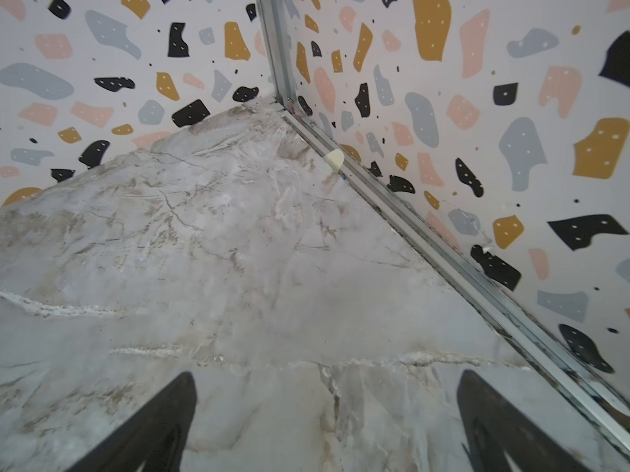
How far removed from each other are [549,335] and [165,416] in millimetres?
337

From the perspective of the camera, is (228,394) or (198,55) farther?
(198,55)

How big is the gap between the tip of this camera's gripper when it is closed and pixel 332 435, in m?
0.14

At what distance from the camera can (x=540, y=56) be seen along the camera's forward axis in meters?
0.18

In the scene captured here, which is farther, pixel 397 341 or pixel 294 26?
pixel 294 26

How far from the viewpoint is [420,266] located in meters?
0.27

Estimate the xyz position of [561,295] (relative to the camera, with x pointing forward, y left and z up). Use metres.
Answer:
(0.236, -0.228, -0.052)

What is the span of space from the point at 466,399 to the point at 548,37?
220 mm

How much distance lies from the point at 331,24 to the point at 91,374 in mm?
434

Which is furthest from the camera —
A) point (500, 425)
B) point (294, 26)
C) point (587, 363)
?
point (294, 26)

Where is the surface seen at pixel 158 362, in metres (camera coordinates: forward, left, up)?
(0.243, 0.138, -0.105)

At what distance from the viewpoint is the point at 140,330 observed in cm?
26.1

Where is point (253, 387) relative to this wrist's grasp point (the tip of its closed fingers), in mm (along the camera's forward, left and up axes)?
(130, 54, -68)

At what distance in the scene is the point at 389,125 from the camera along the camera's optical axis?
327 millimetres

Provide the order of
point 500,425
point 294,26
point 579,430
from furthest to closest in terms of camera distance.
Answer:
1. point 294,26
2. point 579,430
3. point 500,425

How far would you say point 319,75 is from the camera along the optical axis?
1.336 ft

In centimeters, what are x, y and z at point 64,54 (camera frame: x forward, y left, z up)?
(33.3, 30.1, 20.6)

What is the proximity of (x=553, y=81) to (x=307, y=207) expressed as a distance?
23.9 centimetres

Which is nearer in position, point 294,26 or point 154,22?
point 154,22

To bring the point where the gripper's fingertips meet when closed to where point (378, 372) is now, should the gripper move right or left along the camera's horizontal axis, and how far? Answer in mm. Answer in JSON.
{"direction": "right", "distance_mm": 50}

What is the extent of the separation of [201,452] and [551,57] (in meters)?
0.36

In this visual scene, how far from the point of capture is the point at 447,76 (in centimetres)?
23.8

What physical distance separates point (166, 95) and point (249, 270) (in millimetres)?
312

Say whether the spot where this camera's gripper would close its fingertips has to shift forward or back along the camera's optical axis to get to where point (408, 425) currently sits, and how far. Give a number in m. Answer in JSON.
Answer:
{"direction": "forward", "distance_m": 0.105}

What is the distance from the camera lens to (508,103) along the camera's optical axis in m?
0.20

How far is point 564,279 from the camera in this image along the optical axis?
0.748ft

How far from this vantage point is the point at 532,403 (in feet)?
0.65
